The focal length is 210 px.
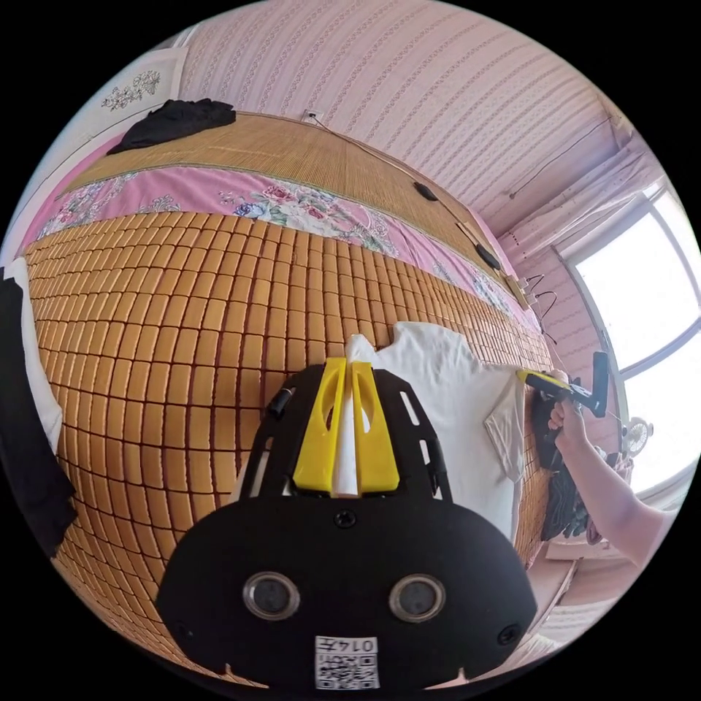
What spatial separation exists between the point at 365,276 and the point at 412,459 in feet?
1.10

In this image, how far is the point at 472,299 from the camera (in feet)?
1.73

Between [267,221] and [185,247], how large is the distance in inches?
5.76

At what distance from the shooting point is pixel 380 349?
0.998 ft

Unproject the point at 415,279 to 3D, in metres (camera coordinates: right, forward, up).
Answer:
(0.134, 0.412, 0.168)

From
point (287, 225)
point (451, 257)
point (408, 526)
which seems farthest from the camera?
point (451, 257)

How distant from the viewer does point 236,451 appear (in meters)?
0.17

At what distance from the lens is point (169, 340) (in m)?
0.17

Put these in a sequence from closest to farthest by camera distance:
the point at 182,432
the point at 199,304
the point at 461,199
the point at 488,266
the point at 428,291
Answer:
the point at 182,432
the point at 199,304
the point at 428,291
the point at 488,266
the point at 461,199

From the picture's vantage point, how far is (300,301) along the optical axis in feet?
0.89

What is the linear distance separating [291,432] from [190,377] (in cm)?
17.7

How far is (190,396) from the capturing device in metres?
0.17

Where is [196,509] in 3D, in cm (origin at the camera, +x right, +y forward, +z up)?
(-15.2, 13.0, -14.7)

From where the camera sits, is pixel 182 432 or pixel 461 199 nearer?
pixel 182 432

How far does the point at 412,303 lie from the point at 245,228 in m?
0.33

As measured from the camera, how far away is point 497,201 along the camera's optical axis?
1167mm

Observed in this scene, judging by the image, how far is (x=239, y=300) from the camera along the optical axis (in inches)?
9.03

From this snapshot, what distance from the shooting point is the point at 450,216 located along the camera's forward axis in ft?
2.60

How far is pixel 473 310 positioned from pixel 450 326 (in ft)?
0.54

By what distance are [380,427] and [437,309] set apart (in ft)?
1.29

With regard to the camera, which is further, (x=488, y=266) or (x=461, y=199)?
(x=461, y=199)

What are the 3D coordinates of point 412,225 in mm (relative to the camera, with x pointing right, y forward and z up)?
(181, 534, 401)

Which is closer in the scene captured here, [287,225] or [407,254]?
[287,225]
